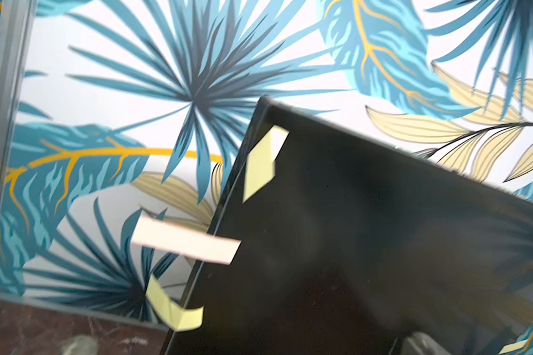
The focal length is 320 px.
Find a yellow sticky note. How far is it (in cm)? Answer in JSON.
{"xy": [259, 163], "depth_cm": 22.1}
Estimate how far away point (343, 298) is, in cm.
32.0
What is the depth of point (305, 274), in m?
0.29
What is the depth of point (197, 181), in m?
0.66
